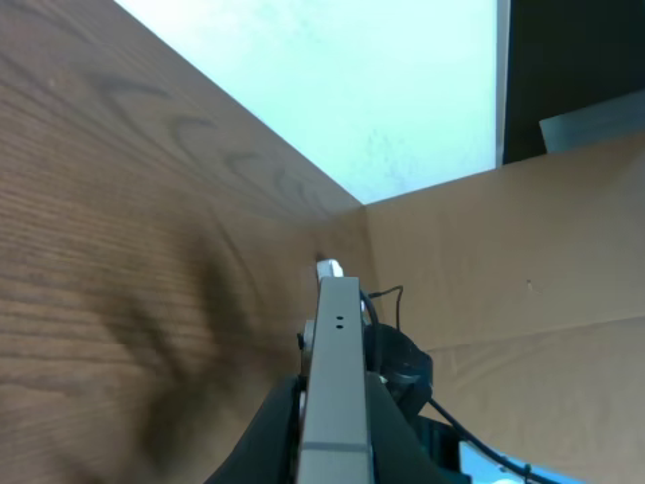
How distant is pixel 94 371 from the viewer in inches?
12.06

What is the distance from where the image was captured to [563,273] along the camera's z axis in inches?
38.23

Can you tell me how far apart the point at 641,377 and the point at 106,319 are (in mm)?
1029

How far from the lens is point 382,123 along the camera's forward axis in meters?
0.761

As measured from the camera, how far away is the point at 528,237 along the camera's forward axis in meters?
1.010

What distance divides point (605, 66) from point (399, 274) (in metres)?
0.638

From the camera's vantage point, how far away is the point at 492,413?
3.251 ft

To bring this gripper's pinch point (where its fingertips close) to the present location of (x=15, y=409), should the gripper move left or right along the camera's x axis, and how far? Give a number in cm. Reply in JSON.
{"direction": "left", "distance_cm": 17.8}

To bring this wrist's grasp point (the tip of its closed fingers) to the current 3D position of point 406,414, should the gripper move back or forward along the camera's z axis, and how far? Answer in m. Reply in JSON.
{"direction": "forward", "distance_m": 0.239}

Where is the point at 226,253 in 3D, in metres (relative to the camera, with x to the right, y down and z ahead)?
(-0.110, 0.013, 0.502)

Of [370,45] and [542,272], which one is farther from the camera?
[542,272]

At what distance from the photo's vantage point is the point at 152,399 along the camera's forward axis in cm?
35.0

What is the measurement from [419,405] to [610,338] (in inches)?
31.80

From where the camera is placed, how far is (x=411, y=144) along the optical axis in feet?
2.860

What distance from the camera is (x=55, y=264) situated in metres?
0.298

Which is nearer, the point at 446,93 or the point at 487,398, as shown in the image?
the point at 446,93

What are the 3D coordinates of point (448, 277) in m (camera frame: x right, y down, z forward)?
(0.311, 0.088, 1.074)

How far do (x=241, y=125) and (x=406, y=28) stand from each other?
0.251 meters

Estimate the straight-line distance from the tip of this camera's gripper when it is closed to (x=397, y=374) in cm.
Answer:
24.3

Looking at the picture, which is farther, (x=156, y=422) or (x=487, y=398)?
(x=487, y=398)

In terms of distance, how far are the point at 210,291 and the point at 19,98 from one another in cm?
23.5

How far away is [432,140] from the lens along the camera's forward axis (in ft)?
2.836

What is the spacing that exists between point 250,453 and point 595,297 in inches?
42.36

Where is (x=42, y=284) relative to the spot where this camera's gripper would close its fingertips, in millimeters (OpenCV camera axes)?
(-183, -6, 190)

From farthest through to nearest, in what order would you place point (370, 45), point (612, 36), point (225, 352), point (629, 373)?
point (629, 373) → point (612, 36) → point (370, 45) → point (225, 352)

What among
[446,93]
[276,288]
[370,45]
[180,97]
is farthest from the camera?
[446,93]

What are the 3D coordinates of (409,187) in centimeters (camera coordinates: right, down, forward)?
(22.3, -14.0, 112.2)
